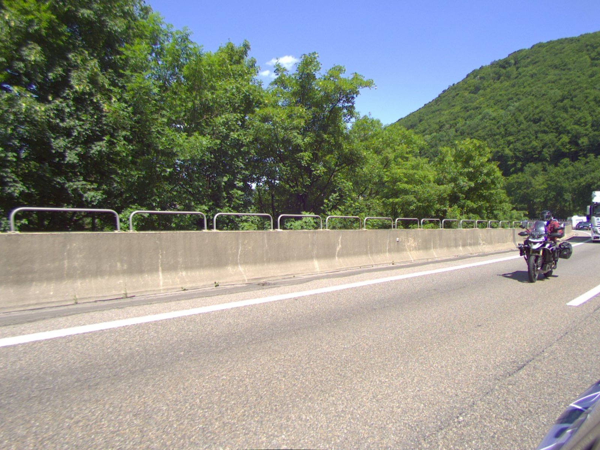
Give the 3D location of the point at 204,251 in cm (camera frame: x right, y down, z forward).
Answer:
(-211, 58, 815)

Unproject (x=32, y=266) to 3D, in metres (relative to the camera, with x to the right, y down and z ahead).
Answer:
(-4.42, 0.66, 5.96)

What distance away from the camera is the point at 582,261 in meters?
14.3

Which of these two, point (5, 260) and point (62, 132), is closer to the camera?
point (5, 260)

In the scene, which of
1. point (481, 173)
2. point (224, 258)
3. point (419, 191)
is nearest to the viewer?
point (224, 258)

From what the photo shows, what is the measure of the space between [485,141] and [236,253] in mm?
30103

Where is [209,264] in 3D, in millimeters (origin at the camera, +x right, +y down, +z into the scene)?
(-2030, 852, 8215)

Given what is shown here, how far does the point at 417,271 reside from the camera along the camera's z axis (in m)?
11.1

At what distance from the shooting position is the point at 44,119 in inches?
367

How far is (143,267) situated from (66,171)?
240 inches

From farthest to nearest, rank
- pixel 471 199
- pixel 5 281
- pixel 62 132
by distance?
pixel 471 199 → pixel 62 132 → pixel 5 281

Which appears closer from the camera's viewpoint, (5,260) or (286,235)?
(5,260)

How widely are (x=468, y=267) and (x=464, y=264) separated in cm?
45

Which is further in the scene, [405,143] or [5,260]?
[405,143]

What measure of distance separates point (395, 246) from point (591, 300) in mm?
6477

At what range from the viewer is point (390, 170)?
87.9 ft

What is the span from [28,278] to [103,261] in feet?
3.80

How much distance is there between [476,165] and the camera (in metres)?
31.6

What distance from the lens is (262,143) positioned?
17957 millimetres

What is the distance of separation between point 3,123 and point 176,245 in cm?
577

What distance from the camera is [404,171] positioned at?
25974mm

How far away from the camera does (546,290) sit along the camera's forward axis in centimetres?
824

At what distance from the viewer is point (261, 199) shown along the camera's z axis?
24372 millimetres
